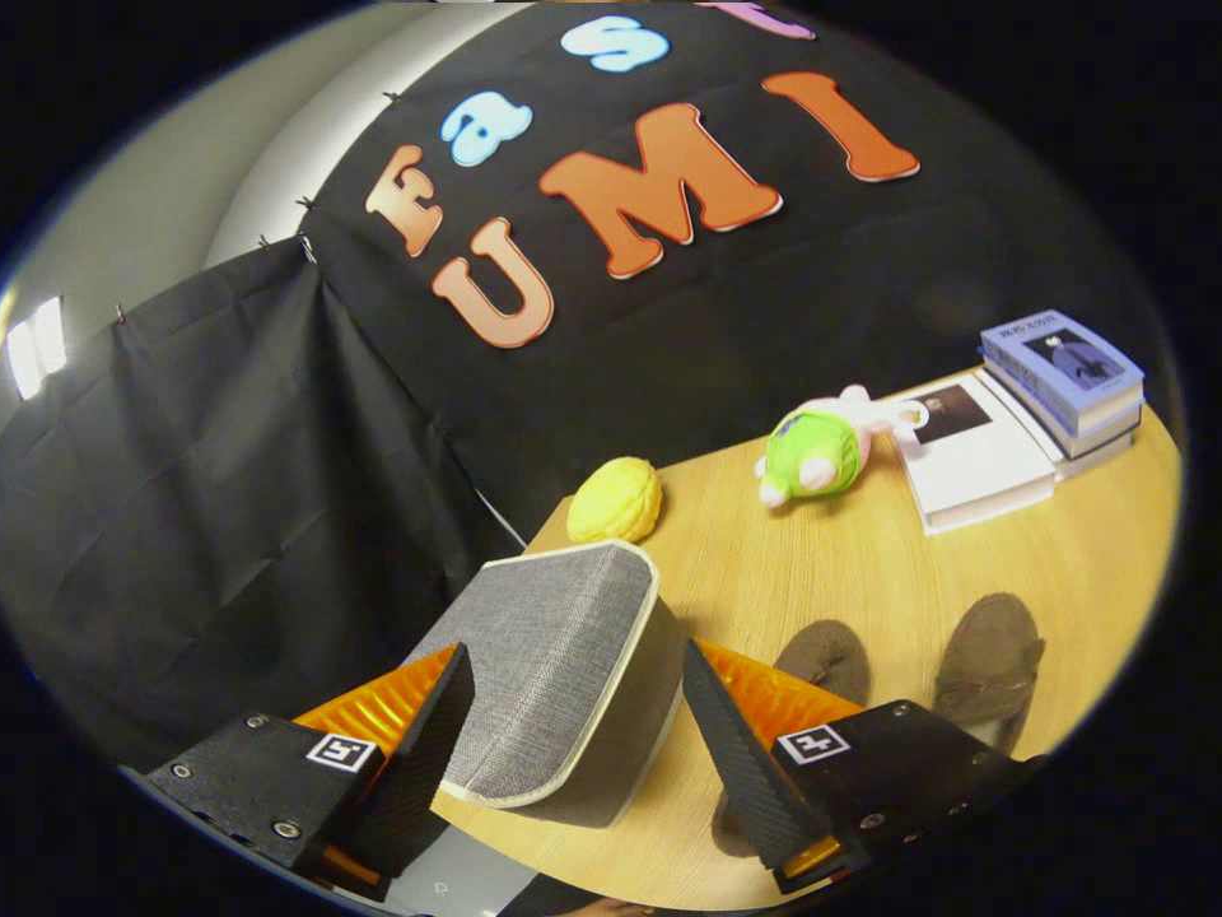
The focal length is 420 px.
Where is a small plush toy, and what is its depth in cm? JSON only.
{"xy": [816, 450], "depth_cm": 39.9}
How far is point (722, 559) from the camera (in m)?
0.49
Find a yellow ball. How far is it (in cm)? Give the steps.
Pixel: (612, 511)
Edge pixels: (572, 500), (661, 498)
Size in the image = sqrt((661 - 572)^2 + (500 - 498)^2) = 89 px
Physical size ≈ 13.7 cm
Distance from the camera = focal length * physical size / size in the image = 420 * 13.7 / 89 = 64.7 cm
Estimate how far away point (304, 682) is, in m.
0.75
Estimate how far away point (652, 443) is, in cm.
88.8
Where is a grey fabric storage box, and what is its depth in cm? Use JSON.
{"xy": [561, 622], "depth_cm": 27.0}
